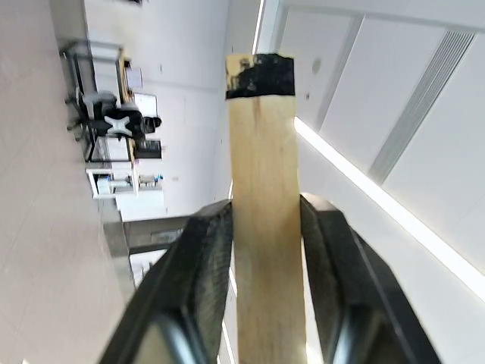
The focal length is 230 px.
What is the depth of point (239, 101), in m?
0.089
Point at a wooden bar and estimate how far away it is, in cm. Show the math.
Location: (260, 95)
Opposite edges: (233, 210), (298, 207)
Size in the image = √((298 - 233)² + (210 - 207)²) = 65 px
Physical size ≈ 2.5 cm
Depth = focal length · physical size / size in the image = 230 · 2.5 / 65 = 8.8 cm
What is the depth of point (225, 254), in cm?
8.3
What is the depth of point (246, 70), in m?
0.090
